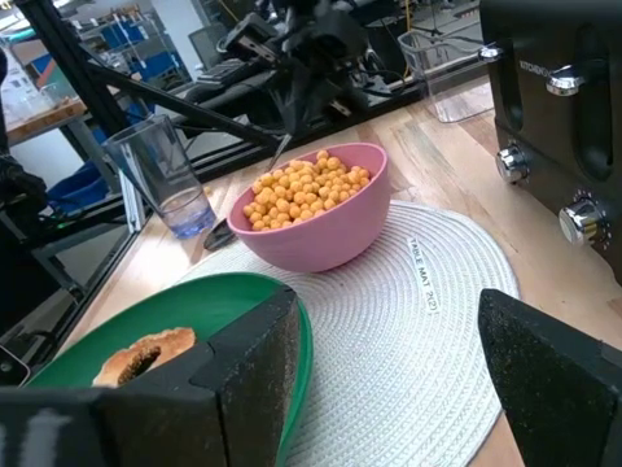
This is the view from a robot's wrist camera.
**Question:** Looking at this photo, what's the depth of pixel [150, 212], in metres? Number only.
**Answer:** 0.771

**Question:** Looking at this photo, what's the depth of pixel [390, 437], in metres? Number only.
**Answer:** 0.225

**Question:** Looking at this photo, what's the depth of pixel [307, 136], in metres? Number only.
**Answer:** 0.753

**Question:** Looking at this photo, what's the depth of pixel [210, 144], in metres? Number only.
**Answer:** 0.932

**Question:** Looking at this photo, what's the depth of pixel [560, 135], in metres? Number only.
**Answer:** 0.255

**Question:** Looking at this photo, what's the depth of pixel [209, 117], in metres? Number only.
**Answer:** 0.751

